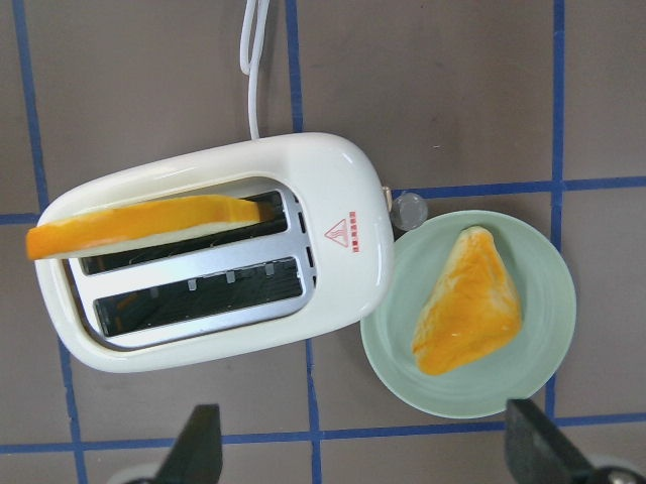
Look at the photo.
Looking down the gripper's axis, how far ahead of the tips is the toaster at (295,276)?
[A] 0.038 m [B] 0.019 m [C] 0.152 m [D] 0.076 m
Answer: [C]
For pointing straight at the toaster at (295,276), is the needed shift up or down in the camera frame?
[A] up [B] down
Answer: [A]
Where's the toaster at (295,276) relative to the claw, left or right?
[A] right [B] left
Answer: [B]
